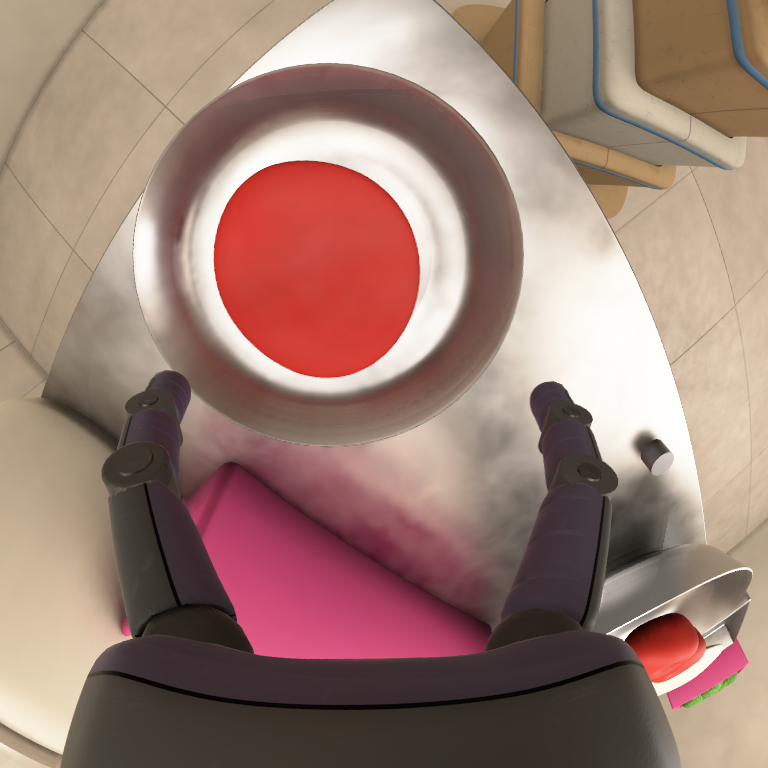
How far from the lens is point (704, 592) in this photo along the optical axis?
354 millimetres

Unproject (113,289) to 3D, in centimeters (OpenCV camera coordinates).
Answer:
(-18.6, -6.5, 20.7)

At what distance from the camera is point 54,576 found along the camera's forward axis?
0.150m

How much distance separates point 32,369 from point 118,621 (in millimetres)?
1665

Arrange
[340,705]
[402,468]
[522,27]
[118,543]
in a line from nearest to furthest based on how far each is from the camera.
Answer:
[340,705], [118,543], [402,468], [522,27]

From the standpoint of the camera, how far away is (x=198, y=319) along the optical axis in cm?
20.3

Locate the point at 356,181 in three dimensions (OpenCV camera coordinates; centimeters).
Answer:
(-1.2, -8.6, 14.4)

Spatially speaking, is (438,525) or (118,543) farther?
(438,525)

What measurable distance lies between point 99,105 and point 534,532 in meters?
1.481

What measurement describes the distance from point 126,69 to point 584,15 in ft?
4.104

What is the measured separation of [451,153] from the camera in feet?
0.513

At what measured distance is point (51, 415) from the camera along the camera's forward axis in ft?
0.735

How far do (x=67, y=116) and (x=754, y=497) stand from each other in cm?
418.7

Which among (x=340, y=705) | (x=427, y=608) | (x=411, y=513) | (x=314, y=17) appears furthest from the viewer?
(x=427, y=608)

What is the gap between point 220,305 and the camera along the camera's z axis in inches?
8.11

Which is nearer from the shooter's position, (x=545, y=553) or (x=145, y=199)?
(x=545, y=553)

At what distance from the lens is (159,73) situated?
70.7cm

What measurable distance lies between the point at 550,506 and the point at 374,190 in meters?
0.137

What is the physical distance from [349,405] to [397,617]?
212mm

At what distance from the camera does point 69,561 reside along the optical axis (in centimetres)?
16.6

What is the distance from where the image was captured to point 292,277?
0.158 metres

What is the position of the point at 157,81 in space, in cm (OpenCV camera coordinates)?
(-67.9, -90.6, 71.9)

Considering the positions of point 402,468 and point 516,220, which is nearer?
point 516,220
